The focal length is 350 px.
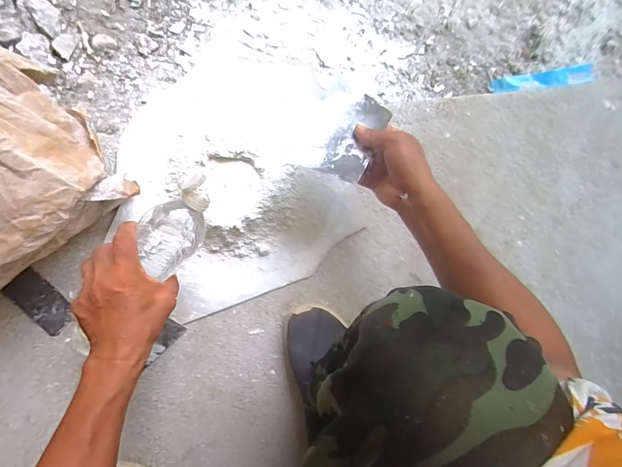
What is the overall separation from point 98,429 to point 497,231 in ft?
2.057

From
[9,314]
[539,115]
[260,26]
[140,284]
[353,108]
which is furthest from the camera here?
[260,26]

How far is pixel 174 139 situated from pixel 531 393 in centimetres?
53.0

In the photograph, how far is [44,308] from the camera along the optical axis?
540mm

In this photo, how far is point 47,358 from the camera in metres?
0.552

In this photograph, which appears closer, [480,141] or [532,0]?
[480,141]

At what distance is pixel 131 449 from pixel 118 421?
302 millimetres

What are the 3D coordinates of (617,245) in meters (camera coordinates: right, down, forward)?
(0.572, 0.023, 0.648)

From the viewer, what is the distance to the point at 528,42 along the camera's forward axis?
842 millimetres

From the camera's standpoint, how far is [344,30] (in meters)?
0.790

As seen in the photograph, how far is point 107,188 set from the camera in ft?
1.514

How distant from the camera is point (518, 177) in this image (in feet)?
2.016

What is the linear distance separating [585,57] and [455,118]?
1.798 ft

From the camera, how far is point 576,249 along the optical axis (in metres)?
0.640

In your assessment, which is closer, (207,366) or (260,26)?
(207,366)

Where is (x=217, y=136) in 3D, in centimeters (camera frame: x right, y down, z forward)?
(-13.9, -14.4, 51.4)

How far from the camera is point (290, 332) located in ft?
1.780

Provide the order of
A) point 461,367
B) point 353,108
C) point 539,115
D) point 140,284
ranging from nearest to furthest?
point 461,367 → point 140,284 → point 353,108 → point 539,115

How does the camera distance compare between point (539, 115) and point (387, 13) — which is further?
point (387, 13)

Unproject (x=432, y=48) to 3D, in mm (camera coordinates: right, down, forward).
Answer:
(290, -443, 831)

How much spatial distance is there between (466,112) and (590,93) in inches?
9.30

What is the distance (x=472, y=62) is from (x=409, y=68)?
0.156 metres

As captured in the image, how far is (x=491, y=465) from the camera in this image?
15.2 centimetres
